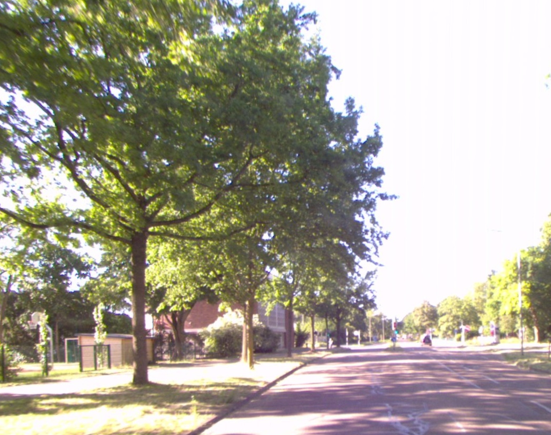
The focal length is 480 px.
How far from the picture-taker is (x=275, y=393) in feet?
48.7

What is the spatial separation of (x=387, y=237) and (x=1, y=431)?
2297cm

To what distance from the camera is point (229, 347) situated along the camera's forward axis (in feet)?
150

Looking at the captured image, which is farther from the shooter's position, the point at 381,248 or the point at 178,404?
the point at 381,248

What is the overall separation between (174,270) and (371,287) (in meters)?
50.9

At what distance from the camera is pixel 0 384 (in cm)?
2051

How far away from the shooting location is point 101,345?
2963 cm

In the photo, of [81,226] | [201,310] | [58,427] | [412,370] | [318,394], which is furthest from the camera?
[201,310]

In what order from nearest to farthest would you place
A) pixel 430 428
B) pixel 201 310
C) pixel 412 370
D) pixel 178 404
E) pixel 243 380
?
pixel 430 428 < pixel 178 404 < pixel 243 380 < pixel 412 370 < pixel 201 310

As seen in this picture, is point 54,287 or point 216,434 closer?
point 216,434

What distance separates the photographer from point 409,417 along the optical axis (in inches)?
342

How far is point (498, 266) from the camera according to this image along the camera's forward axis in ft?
213

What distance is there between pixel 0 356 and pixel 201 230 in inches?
396

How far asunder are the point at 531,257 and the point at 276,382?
43408mm

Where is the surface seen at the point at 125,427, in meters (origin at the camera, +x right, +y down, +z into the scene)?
(-2.88, 4.05, 9.35)

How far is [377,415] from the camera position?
9.05 metres

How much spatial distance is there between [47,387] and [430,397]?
1491 centimetres

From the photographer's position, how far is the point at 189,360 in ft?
125

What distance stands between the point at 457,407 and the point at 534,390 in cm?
480

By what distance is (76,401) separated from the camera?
542 inches

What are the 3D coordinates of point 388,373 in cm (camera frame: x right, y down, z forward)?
(473, 640, 1894)

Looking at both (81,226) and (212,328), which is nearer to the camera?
(81,226)

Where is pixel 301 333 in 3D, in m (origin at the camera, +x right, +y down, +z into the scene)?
(4.27, 18.40, 76.46)
